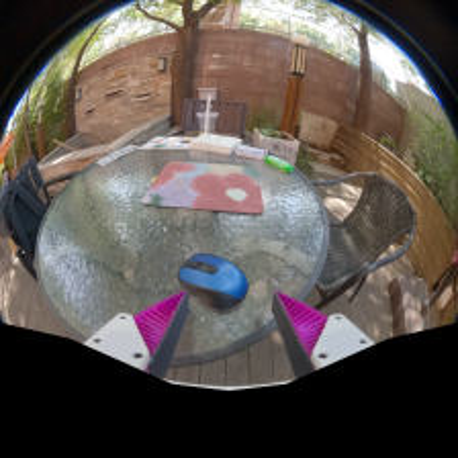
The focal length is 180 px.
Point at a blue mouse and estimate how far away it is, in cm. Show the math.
Pixel: (215, 281)
Endpoints: (201, 300), (227, 260)
Size in pixels = sqrt((227 - 201)^2 + (300 - 260)^2) = 48 px
Real size ≈ 5.9 cm
Depth = focal length * real size / size in pixels = 180 * 5.9 / 48 = 22.1 cm
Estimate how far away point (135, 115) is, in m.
2.577
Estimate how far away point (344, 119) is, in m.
2.607
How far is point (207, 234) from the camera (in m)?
0.298
